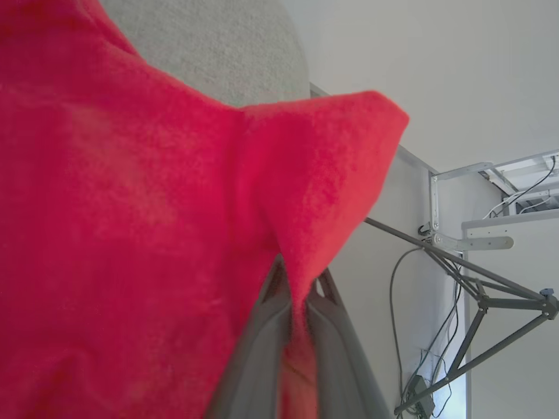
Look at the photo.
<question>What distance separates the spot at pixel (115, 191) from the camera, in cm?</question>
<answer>In camera coordinates, the spot at pixel (115, 191) has a depth of 14.7 cm.</answer>
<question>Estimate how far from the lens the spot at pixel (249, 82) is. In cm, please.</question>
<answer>The range from the camera to the spot at pixel (249, 82) is 23.3 cm.</answer>
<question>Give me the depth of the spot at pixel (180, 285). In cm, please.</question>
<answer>From where the picture was taken, the spot at pixel (180, 285) is about 15.6 cm away.</answer>
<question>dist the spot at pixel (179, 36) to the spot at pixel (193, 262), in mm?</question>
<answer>The distance of the spot at pixel (179, 36) from the spot at pixel (193, 262) is about 154 mm.</answer>
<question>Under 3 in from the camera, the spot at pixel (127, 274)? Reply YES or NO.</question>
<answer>NO</answer>
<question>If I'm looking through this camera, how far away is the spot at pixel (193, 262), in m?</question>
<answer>Measured from the camera, the spot at pixel (193, 262) is 0.158 m away.</answer>
